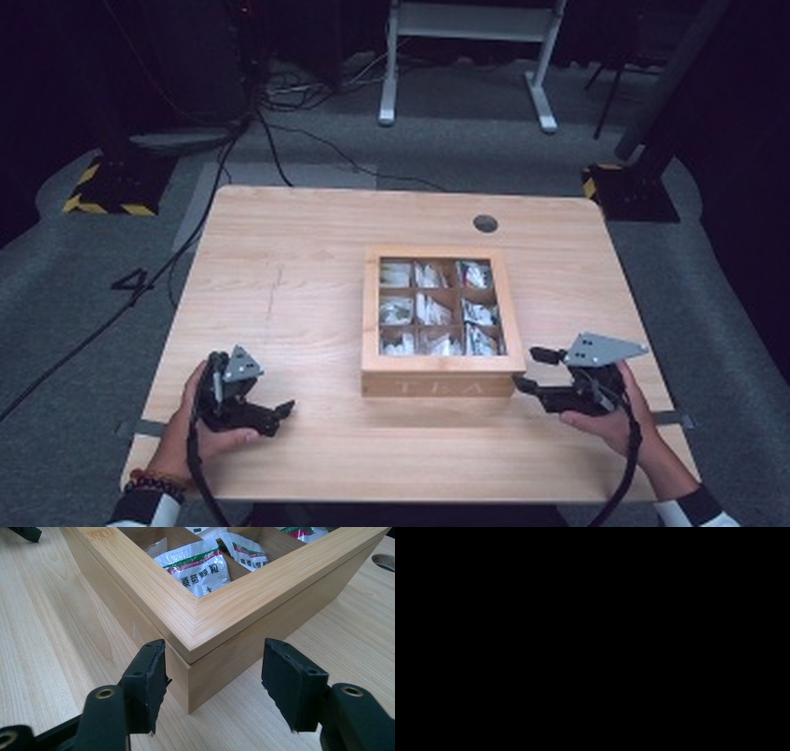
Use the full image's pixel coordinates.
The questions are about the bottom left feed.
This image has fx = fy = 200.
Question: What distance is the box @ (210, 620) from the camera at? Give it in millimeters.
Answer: 94 millimeters or so.

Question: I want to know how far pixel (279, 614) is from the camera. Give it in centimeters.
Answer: Roughly 12.9 centimeters.

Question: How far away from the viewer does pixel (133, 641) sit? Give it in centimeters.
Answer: Roughly 19.1 centimeters from the viewpoint.

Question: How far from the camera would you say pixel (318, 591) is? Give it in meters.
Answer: Roughly 0.168 meters from the viewpoint.

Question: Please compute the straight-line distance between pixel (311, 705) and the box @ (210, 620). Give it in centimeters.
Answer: I'd say 5.2 centimeters.

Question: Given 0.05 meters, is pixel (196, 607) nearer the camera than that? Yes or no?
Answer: No

